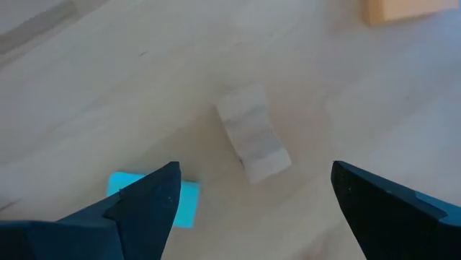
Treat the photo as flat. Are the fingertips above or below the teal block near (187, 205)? above
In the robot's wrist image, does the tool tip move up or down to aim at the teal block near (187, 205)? down
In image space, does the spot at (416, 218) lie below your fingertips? yep
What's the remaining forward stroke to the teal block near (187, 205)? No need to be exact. 42 millimeters
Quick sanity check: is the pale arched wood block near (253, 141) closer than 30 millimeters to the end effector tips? nope
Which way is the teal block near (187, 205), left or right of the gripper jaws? left
